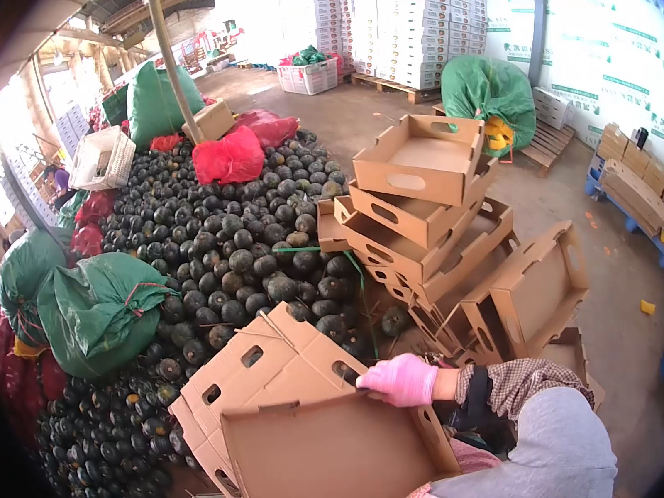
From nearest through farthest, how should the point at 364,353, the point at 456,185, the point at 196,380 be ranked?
the point at 456,185 < the point at 196,380 < the point at 364,353

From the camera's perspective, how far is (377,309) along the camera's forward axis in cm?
88.9

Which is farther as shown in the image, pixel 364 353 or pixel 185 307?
pixel 185 307

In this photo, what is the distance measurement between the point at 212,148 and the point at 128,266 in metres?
0.83

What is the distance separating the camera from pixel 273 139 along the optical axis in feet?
5.29

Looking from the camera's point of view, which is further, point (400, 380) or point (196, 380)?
point (196, 380)

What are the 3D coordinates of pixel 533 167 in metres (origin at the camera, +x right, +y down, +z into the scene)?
(1.289, -0.516, 1.200)

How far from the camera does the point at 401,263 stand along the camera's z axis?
1.619 feet

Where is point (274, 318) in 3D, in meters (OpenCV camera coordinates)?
(-0.133, 0.161, 0.562)

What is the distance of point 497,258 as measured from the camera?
0.60 m

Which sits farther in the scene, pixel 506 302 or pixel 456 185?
pixel 506 302

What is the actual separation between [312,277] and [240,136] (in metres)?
1.03

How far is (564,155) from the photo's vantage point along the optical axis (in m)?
1.18

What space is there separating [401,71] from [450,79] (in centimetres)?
83.3

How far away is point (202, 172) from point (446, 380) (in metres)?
1.50

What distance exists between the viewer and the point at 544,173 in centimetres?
115.1

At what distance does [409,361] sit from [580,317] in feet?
3.23

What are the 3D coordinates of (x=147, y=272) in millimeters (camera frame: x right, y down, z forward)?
(-819, 114, 905)

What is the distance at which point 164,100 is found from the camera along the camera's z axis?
5.642 ft

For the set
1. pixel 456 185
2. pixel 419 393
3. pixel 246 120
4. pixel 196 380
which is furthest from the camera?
pixel 246 120

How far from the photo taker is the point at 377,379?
13.09 inches

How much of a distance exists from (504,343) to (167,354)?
44.87 inches

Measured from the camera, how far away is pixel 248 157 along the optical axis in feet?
4.48
